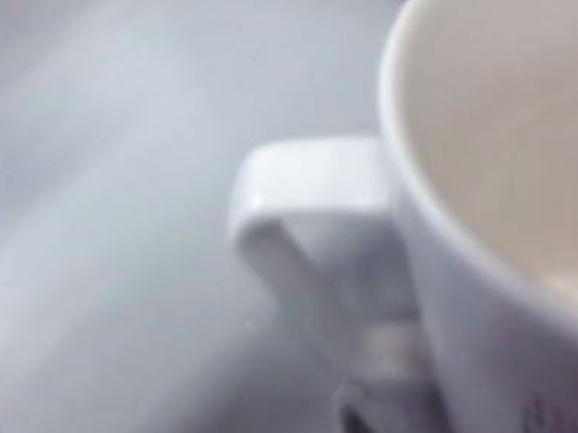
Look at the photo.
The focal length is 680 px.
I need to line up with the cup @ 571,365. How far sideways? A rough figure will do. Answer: right 2 in
